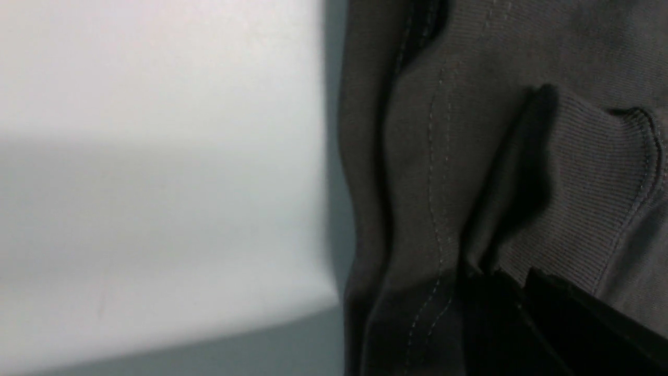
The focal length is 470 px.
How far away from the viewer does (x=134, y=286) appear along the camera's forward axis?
0.094 m

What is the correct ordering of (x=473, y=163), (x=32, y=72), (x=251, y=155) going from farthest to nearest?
(x=473, y=163)
(x=251, y=155)
(x=32, y=72)

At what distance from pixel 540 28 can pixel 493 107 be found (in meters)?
0.028

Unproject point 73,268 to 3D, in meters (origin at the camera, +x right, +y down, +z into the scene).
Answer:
(-0.048, 0.014, 0.088)

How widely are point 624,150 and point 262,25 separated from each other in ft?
0.395

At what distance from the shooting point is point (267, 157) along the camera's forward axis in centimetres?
10.3

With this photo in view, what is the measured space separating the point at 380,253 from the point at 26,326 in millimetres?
75

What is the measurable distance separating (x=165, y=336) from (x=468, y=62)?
98 mm

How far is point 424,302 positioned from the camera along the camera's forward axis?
125mm

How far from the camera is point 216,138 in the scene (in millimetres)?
97

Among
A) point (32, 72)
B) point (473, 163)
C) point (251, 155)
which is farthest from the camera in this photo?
point (473, 163)

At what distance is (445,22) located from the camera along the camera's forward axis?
112mm

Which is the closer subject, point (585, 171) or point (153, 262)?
point (153, 262)

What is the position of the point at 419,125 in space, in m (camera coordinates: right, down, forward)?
(0.021, -0.017, 0.118)

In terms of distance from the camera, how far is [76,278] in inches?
3.47

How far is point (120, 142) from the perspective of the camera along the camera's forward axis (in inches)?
3.46

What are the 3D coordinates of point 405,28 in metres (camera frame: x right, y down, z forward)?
(0.016, -0.038, 0.110)

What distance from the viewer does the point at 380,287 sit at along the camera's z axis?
11.9cm

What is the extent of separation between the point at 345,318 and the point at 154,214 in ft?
0.174

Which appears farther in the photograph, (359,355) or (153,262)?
(359,355)

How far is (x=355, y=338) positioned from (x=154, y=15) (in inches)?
3.35

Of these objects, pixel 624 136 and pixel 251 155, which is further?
pixel 624 136

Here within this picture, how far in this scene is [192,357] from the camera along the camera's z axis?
102mm
